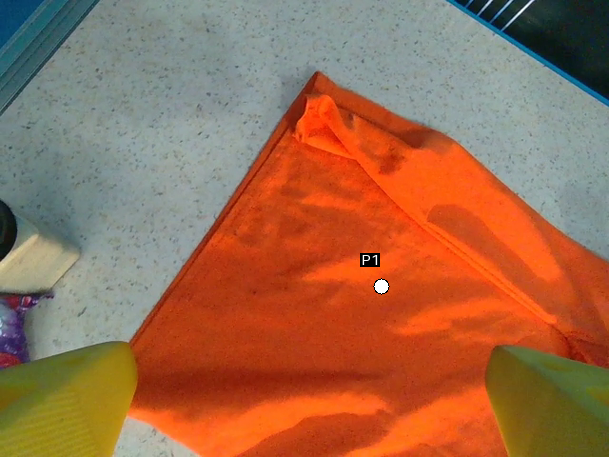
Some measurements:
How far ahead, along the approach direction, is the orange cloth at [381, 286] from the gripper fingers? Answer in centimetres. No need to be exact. 21
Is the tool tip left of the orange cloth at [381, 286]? yes
